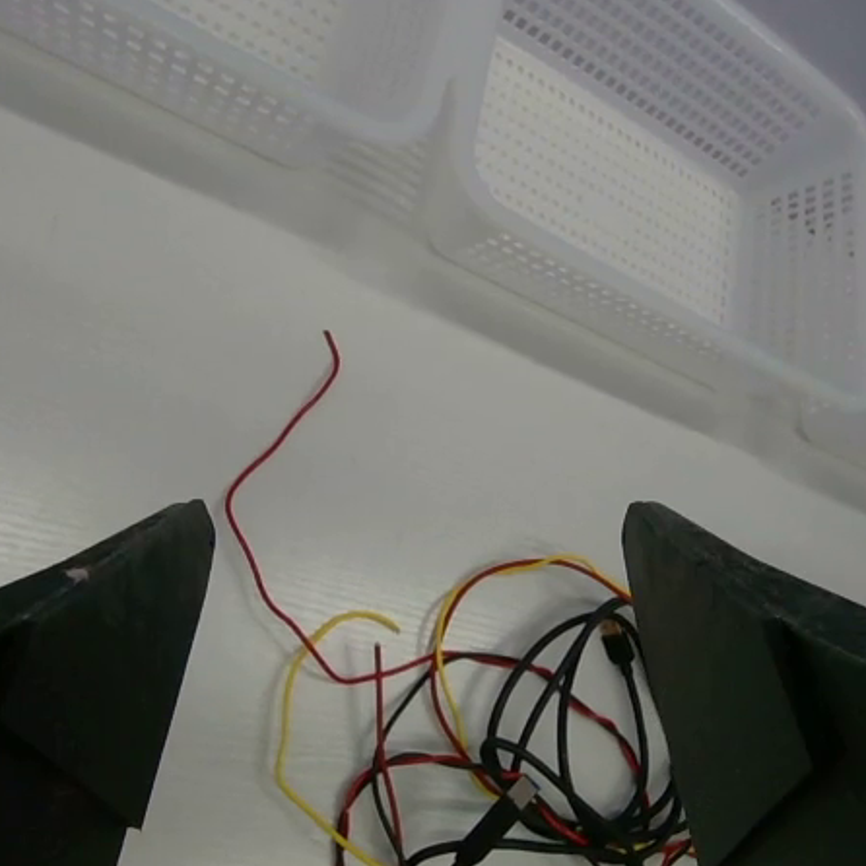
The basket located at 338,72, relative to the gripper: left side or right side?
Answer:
Left.
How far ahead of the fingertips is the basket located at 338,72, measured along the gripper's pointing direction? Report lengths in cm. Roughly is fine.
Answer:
38 centimetres.
